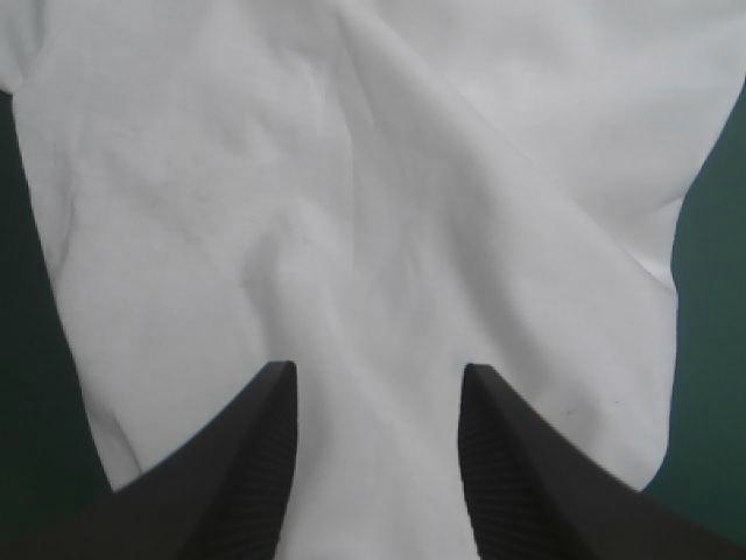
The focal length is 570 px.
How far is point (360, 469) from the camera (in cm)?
23.5
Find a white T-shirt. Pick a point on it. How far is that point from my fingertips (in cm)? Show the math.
Where the fingertips would meet: pixel (378, 404), depth ≈ 12.2 cm
White T-shirt: pixel (379, 193), depth ≈ 22.6 cm
Ahead = object depth - fingertip depth = 22.6 - 12.2 = 10.4 cm
Right of the fingertips ≈ 0.2 cm
Down from the fingertips ≈ -5.6 cm
Total distance = sqrt(ahead^2 + right^2 + down^2) = sqrt(10.4^2 + 0.2^2 + (-5.6)^2) = 11.8 cm
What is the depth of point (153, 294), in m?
0.235
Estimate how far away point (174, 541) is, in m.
0.061
